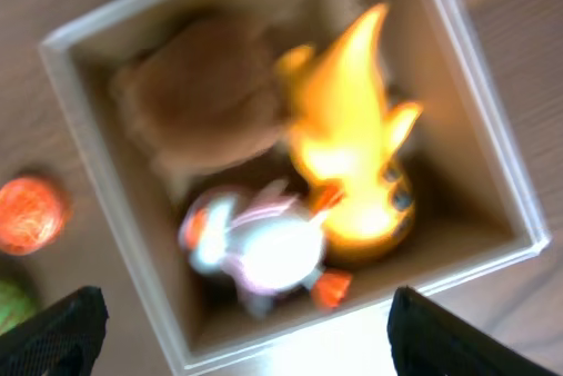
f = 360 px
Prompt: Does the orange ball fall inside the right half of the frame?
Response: no

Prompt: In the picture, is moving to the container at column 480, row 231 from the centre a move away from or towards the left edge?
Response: away from

